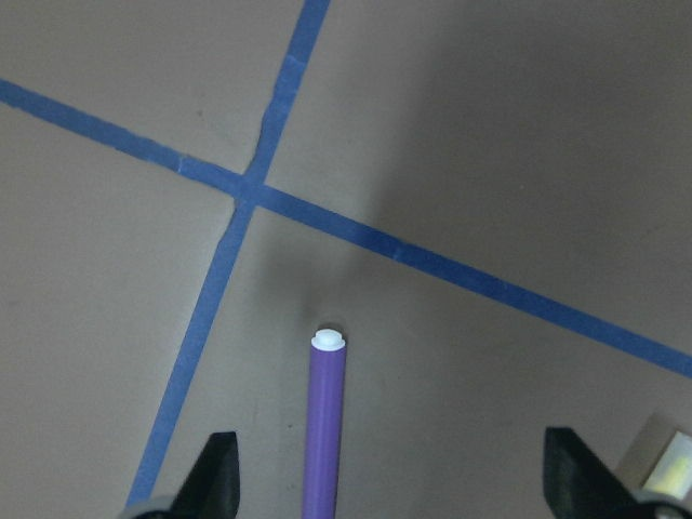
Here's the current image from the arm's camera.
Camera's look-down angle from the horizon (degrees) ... 79
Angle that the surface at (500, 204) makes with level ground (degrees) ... 0
